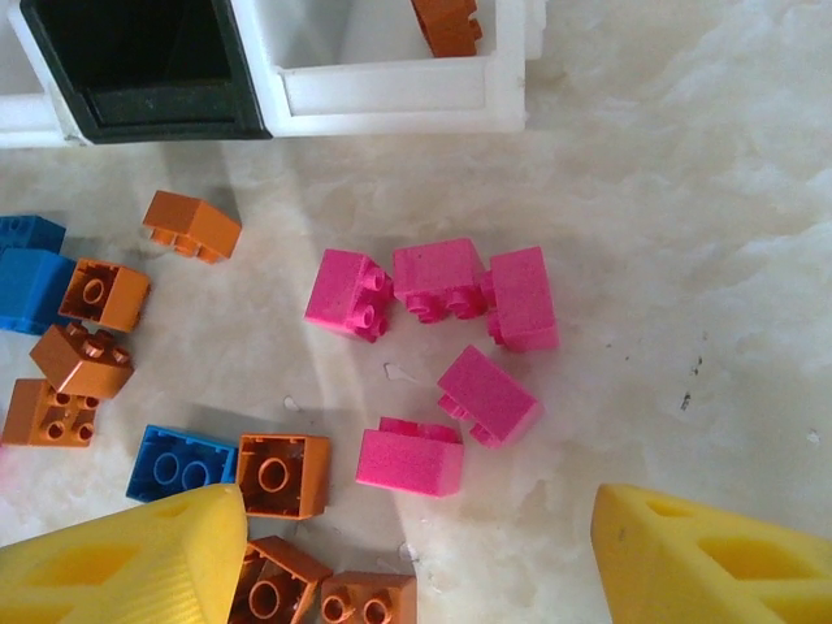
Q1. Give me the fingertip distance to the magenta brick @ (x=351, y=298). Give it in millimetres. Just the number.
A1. 121

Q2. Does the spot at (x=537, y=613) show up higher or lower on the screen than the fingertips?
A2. lower

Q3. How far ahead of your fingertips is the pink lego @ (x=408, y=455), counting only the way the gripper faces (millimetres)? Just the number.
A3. 72

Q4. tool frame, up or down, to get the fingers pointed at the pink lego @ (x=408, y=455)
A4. down

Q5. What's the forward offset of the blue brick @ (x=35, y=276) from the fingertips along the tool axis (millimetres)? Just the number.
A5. 178

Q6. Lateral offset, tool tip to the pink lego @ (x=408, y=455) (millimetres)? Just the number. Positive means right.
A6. -3

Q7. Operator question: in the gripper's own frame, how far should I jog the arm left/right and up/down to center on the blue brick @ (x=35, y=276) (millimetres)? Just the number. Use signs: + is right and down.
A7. [-197, 22]

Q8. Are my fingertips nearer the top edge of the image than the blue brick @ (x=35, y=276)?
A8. no

